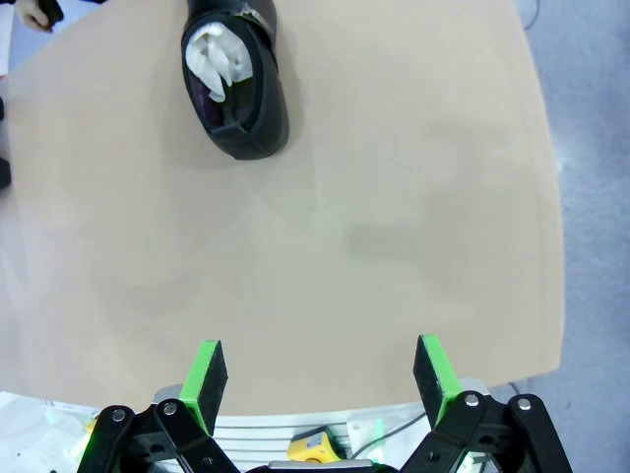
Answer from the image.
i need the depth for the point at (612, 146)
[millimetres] 1038
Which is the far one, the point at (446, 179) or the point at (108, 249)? point at (108, 249)
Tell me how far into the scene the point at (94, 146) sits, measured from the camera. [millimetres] 391
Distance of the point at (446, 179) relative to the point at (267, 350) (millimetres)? 274
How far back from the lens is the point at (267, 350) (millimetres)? 405
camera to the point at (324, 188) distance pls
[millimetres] 361
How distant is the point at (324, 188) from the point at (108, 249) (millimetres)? 290
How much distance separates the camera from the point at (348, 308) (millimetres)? 381
